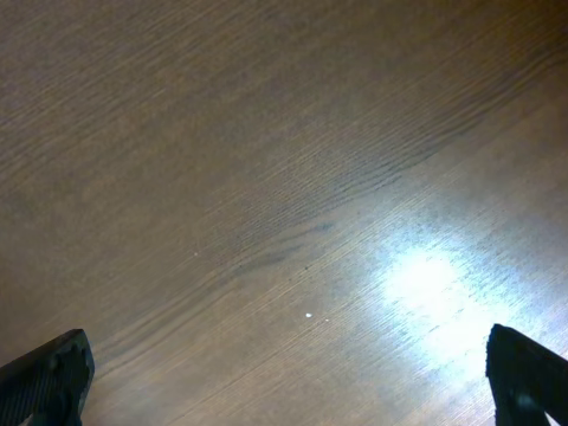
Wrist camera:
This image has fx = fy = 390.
Operator: How far into the scene is the surface at (454,304), counting from the camera? Use centimeters.
Robot: The surface at (454,304) sits about 38.3 centimeters away.
Operator: How far away does the surface at (187,290) sit from the point where this was shot? Use centimeters.
Robot: Roughly 32.5 centimeters.
Operator: What is the direct line distance between the surface at (187,290) and the surface at (340,184)? Use centimeters.
Robot: It comes to 16.0 centimeters.
Operator: Of the surface at (39,297) and the surface at (346,360), which lies nearer to the camera?
Robot: The surface at (39,297) is closer.
Operator: From where this photo was taken, how far away is the surface at (14,406)? Use centimeters.
Robot: I'd estimate 6.2 centimeters.
Operator: What is the distance between the camera and the surface at (340,184)? Use centimeters.
Robot: Depth: 33.7 centimeters.
